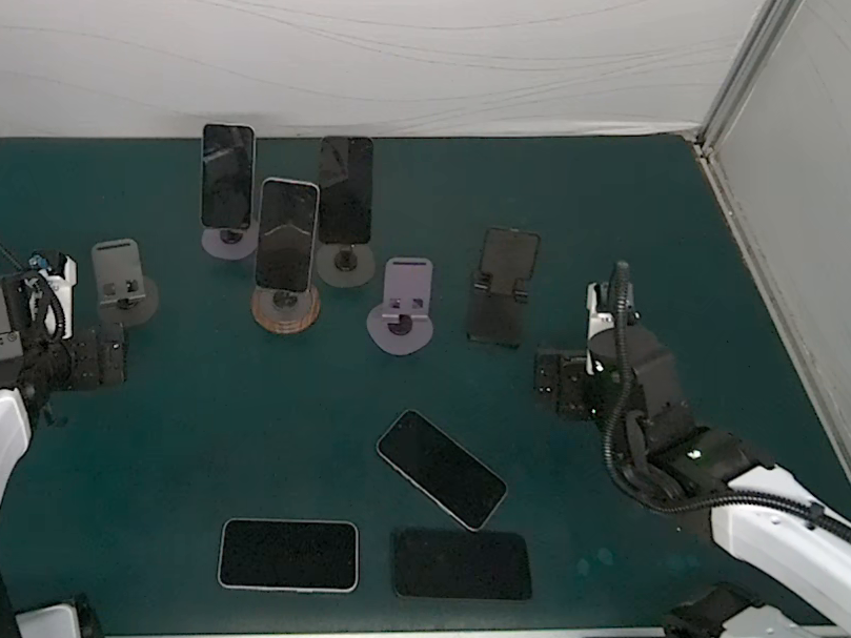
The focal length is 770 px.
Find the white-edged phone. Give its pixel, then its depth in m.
(270, 554), 0.825 m
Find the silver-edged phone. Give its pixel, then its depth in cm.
(461, 484), 89.4 cm
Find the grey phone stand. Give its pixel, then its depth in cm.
(126, 296), 99.5 cm
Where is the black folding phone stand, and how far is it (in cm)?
(500, 291), 100.1 cm
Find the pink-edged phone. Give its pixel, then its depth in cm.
(289, 212), 94.4 cm
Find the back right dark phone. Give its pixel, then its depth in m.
(346, 170), 1.008 m
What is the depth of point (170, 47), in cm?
113.0
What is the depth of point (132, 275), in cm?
98.9
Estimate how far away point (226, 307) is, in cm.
104.4
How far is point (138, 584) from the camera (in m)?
0.81
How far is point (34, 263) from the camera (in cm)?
78.3
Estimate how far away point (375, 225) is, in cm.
102.6
